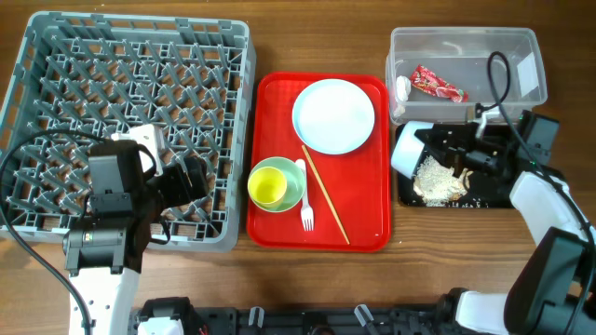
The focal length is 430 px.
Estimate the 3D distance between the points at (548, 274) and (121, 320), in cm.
45.5
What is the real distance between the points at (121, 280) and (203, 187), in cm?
22.5
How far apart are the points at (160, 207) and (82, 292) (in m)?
0.17
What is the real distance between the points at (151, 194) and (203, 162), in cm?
14.1
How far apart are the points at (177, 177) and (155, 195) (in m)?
0.05
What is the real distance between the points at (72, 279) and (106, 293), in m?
0.04
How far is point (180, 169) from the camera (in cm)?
63.5
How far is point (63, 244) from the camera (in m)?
0.49
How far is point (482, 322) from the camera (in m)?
0.59
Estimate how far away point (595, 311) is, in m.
0.45
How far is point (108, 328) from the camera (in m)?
0.44
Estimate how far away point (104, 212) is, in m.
0.53
